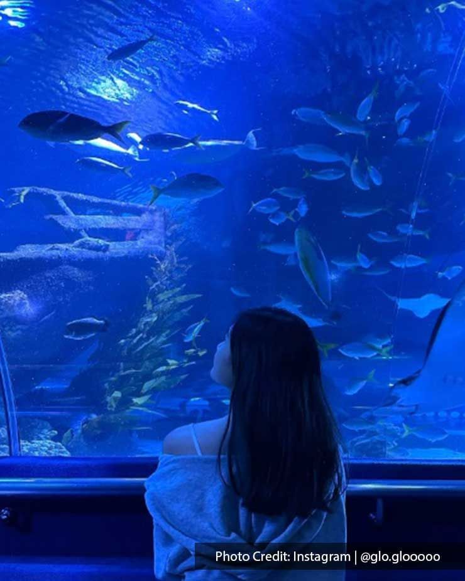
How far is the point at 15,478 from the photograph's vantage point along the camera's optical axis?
1819 mm

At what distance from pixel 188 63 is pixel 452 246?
13.2 feet

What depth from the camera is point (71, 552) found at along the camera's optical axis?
6.16 ft

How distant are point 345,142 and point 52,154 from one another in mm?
3742

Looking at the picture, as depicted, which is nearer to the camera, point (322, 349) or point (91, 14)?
point (322, 349)

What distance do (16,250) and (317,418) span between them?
5.88m

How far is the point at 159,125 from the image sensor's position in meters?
6.55

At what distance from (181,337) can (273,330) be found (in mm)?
5147

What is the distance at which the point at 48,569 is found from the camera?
181 cm

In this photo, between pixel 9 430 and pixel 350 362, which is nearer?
pixel 9 430

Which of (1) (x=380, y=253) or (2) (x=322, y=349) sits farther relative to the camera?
(1) (x=380, y=253)

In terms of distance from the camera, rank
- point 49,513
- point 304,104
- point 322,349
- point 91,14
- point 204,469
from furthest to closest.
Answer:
1. point 304,104
2. point 91,14
3. point 322,349
4. point 49,513
5. point 204,469

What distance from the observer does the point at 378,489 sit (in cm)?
177

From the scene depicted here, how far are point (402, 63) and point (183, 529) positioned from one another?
21.6ft

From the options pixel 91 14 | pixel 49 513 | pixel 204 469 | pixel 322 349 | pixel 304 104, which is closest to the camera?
pixel 204 469

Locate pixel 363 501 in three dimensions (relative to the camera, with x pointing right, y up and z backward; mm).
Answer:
(453, -729, -1830)

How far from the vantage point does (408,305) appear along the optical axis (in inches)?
267

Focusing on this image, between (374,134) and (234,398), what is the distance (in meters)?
6.22

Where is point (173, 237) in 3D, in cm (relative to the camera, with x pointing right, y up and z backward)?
(-73, 66, -659)

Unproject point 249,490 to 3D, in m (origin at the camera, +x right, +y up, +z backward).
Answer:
(0.03, -0.40, -1.05)

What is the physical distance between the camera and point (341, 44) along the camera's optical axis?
20.9 ft

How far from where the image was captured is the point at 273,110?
6.67 metres

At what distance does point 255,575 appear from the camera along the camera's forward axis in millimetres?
1084
